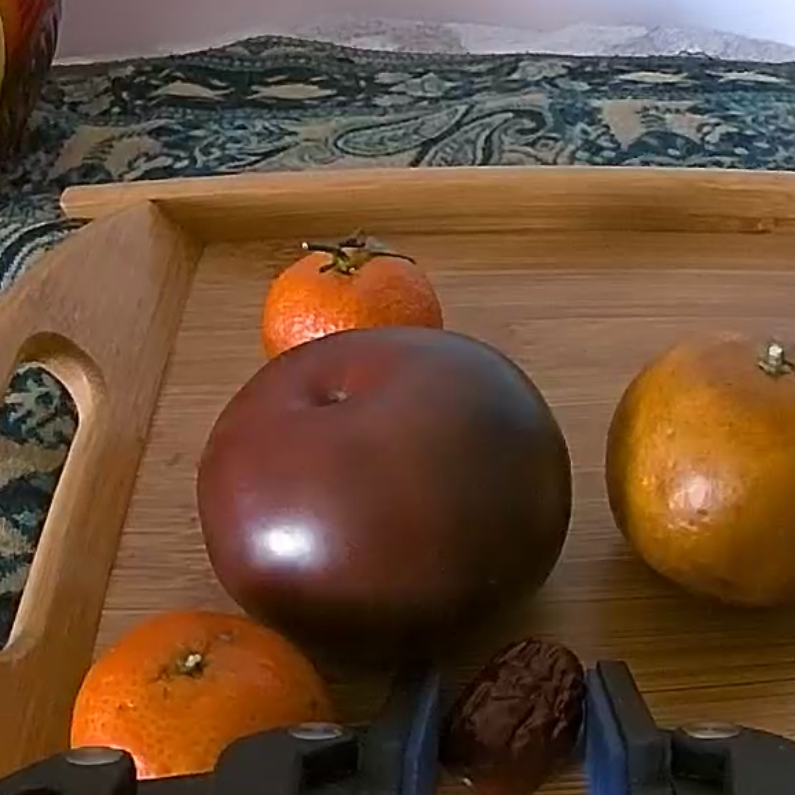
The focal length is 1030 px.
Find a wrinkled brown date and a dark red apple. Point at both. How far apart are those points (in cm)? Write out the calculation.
Wrinkled brown date: at (517, 711), depth ≈ 15.3 cm
Dark red apple: at (387, 488), depth ≈ 16.0 cm
Difference in the image plane ≈ 4.0 cm
Depth difference = 16.0 − 15.3 = 0.7 cm
Straight-line distance = √(difference in the image plane² + depth difference²) = √(4.0² + 0.7²) = 4.1 cm
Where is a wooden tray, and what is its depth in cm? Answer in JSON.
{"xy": [662, 202], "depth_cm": 29.5}
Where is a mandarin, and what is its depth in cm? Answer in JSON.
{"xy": [194, 691], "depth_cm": 13.7}
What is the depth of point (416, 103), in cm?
41.2
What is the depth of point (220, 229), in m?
0.285
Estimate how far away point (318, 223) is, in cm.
28.7
